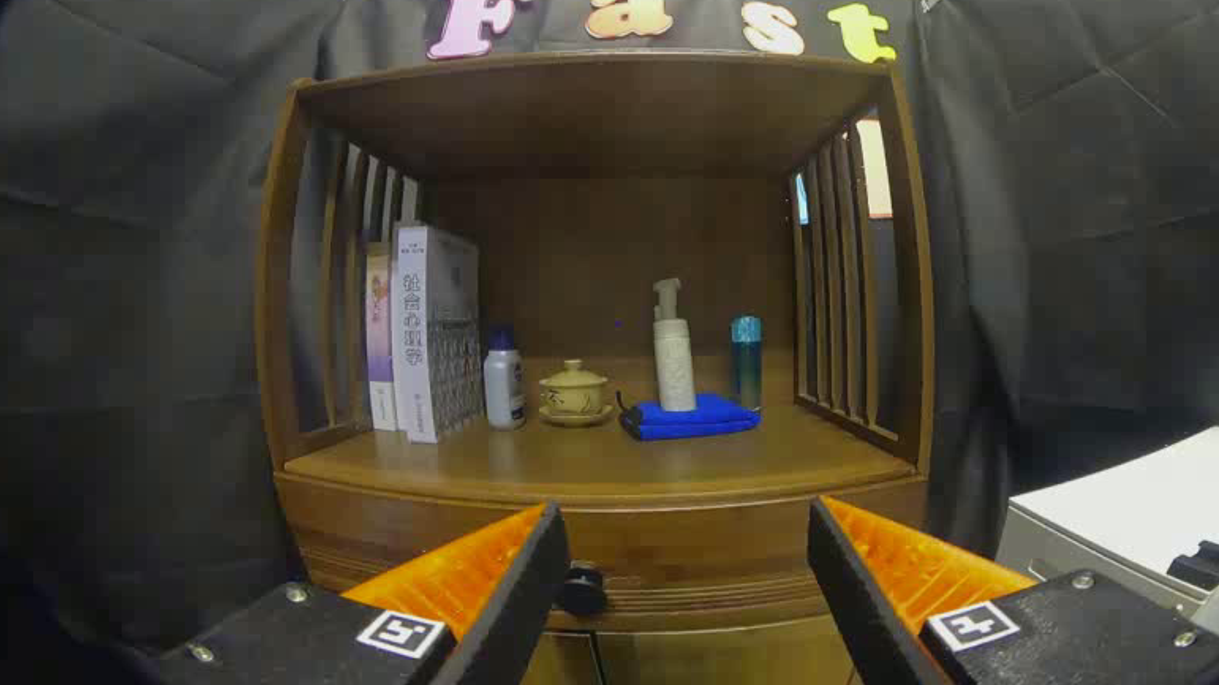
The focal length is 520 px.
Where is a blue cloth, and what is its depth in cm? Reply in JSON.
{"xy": [718, 415], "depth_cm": 53.7}
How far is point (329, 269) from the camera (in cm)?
43.4
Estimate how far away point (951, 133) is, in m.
1.229
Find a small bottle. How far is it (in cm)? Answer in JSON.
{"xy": [500, 367], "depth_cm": 54.6}
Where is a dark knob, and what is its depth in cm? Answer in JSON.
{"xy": [577, 597], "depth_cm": 30.0}
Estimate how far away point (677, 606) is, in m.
0.325
